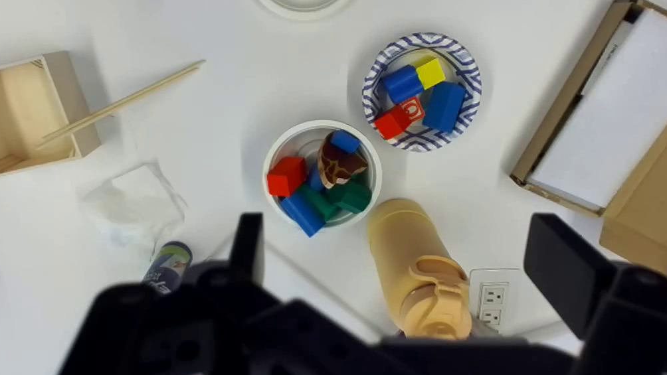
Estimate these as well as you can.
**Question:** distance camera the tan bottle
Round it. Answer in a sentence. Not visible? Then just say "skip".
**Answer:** The image puts the tan bottle at a depth of 58 cm.

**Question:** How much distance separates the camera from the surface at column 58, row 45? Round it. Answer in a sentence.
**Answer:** In this image, the depth of the surface at column 58, row 45 is roughly 59 cm.

